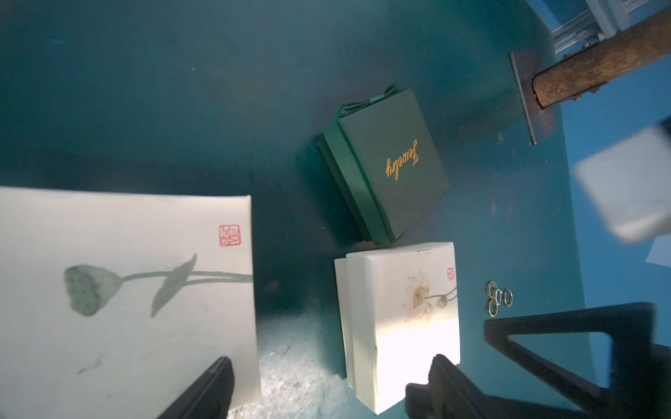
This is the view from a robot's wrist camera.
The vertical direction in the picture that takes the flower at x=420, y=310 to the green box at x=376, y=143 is up.
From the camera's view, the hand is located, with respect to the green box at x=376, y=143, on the left.
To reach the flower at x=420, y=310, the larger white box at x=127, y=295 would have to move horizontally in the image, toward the right.
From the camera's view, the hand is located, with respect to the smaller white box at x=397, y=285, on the left.
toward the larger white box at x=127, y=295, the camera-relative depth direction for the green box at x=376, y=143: closer
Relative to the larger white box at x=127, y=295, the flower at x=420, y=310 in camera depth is farther.
